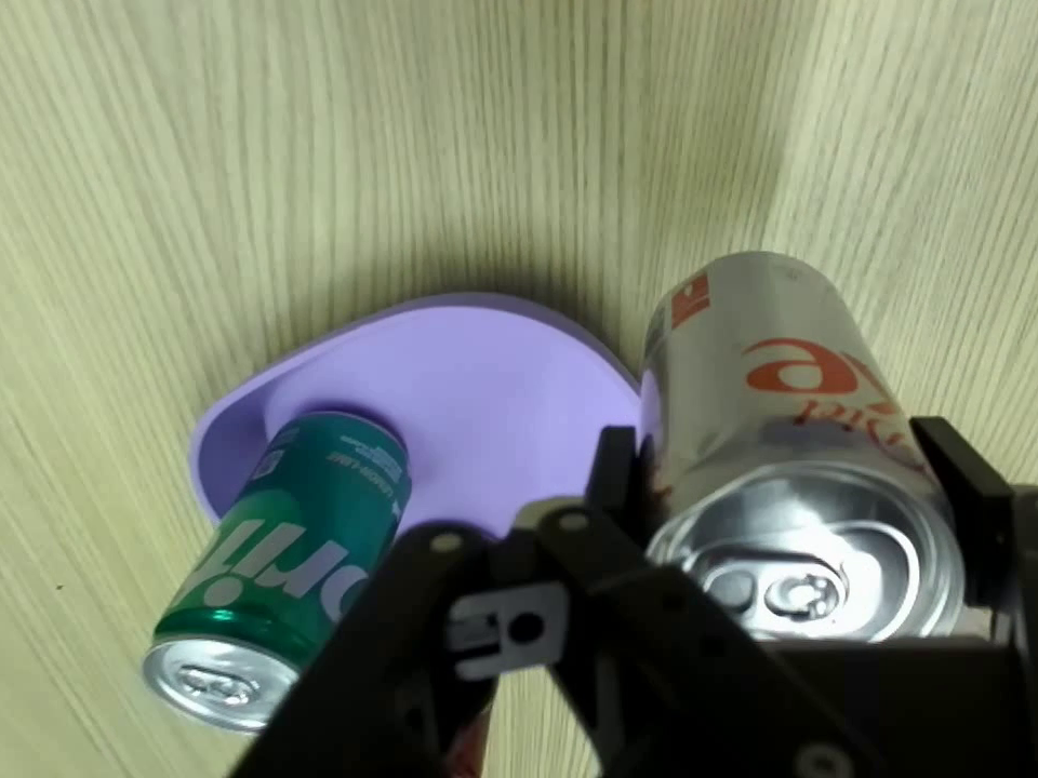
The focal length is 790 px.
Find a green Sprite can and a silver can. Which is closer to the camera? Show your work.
Green Sprite can: at (309, 522), depth ≈ 26.3 cm
Silver can: at (804, 511), depth ≈ 12.7 cm
Depths: 12.7 < 26.3
Answer: silver can
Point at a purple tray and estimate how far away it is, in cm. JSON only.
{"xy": [473, 369], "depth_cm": 29.8}
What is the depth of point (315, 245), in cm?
27.1
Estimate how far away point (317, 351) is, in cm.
26.1
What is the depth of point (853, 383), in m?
0.15
